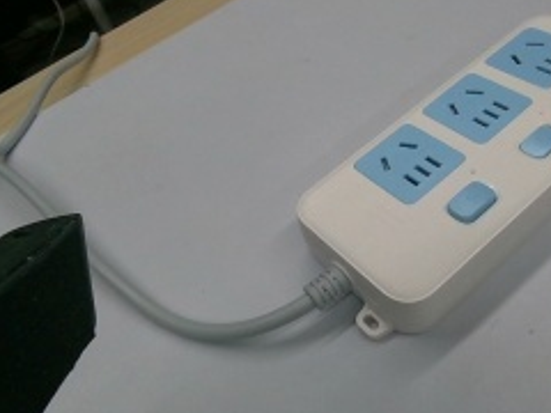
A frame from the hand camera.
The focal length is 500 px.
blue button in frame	Yes.
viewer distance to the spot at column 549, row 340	175 mm.
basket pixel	Not visible.
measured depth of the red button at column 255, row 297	Not found.
